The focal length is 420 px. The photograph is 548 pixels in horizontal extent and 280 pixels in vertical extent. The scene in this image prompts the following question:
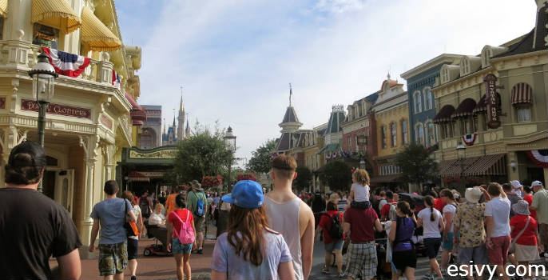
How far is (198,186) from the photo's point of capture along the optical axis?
40.0 ft

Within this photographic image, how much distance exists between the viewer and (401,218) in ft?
21.4

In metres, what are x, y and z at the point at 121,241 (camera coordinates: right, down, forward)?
(-2.37, 1.56, 6.46)

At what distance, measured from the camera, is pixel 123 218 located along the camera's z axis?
648 centimetres

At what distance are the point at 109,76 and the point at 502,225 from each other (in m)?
10.9

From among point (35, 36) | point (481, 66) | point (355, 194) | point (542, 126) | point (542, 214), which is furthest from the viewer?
point (481, 66)

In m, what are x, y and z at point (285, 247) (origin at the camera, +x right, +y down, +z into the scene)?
(0.08, 0.73, 2.84)

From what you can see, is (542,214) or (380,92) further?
(380,92)

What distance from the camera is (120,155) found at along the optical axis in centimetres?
2117

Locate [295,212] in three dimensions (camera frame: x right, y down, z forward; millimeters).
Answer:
(195, 642, 3713)

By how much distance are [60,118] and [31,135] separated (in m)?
1.57

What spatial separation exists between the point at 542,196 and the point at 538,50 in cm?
1661

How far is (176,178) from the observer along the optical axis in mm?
27578

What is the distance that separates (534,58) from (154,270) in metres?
22.3

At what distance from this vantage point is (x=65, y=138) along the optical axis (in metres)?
12.8

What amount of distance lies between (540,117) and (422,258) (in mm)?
15695

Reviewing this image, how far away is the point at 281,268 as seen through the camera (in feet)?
9.27

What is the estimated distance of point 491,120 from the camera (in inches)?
907

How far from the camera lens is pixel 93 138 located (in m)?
12.2

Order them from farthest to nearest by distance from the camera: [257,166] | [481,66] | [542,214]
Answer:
[257,166] > [481,66] > [542,214]

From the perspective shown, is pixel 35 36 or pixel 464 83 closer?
pixel 35 36

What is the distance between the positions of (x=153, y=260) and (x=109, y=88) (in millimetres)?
5111

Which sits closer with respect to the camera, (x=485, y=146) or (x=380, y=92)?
(x=485, y=146)
